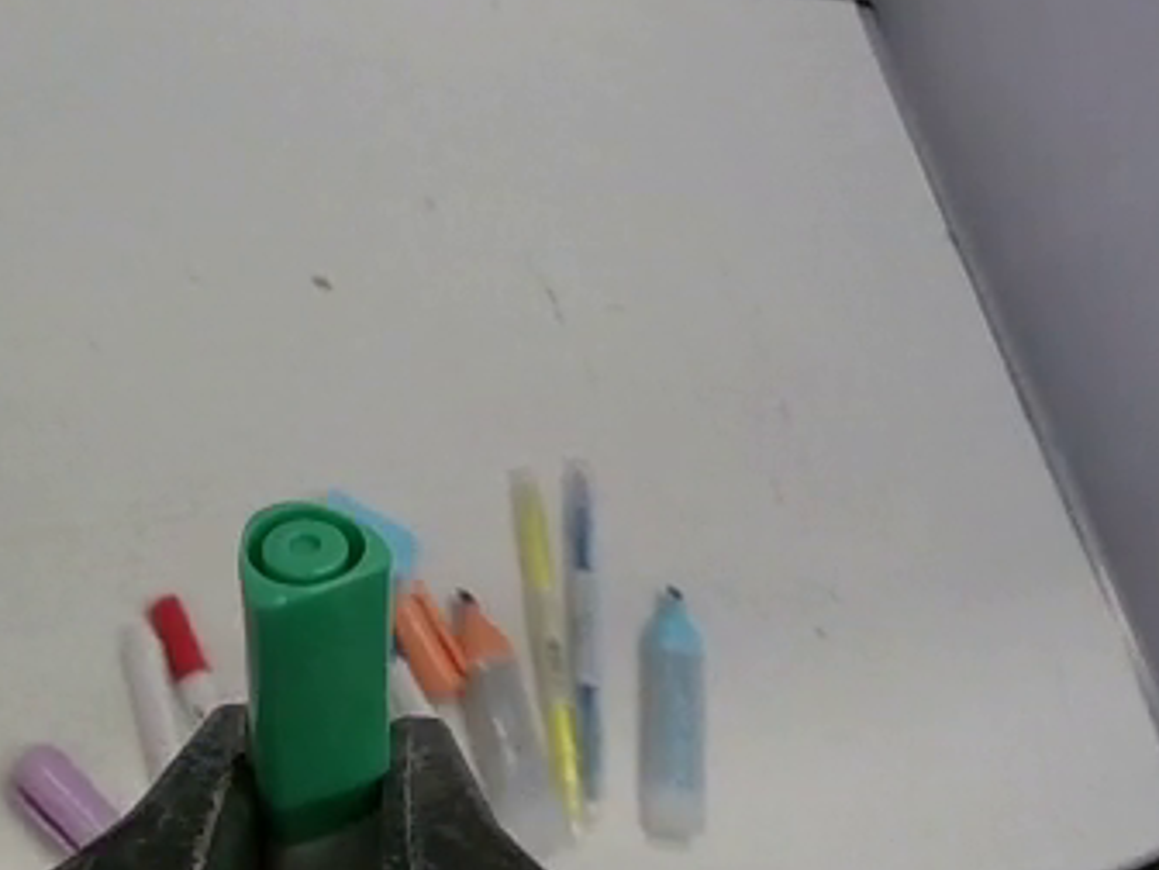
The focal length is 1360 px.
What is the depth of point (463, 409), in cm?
56.6
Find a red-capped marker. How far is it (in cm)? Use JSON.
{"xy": [170, 616], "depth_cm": 47.7}
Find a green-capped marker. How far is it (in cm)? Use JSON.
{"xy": [315, 571], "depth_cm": 11.7}
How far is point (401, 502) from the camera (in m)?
0.54
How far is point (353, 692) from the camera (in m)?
0.12
